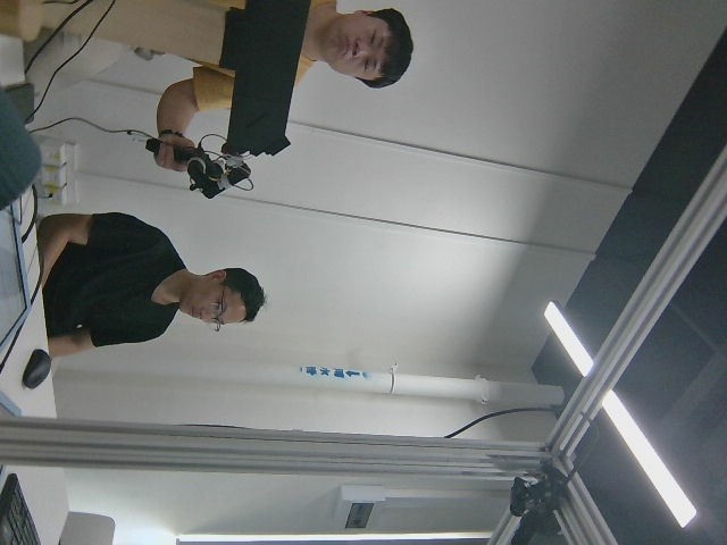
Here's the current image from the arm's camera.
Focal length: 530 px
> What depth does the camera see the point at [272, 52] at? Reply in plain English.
That's 1.04 m.
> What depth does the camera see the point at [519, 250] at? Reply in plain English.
That's 2.99 m.
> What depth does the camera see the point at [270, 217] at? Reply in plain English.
That's 2.68 m.
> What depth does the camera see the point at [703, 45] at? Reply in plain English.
That's 2.52 m.
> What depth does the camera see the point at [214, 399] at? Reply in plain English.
That's 2.77 m.
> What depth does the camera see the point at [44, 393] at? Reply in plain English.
That's 1.45 m.
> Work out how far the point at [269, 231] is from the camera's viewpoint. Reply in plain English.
That's 2.71 m.
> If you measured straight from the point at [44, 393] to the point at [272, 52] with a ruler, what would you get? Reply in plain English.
It comes to 1.11 m.
